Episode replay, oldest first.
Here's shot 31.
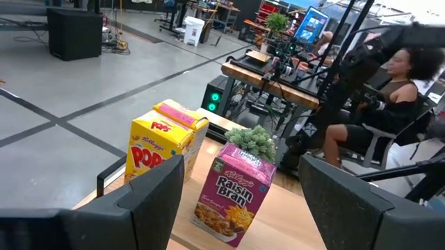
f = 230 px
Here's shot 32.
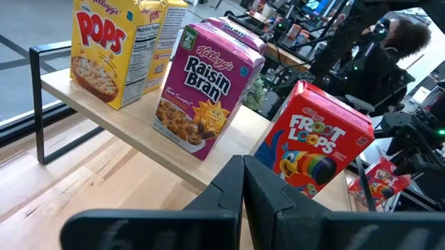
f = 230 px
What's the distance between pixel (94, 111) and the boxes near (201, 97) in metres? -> 0.12
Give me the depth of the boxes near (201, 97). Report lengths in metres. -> 0.22
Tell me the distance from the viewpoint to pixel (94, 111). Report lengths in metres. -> 0.24
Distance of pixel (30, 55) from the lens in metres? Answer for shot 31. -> 2.63
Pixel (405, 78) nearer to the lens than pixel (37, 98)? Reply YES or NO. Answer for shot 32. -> NO
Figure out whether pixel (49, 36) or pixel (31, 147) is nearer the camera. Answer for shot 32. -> pixel (31, 147)
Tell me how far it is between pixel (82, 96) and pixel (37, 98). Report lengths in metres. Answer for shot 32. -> 0.06
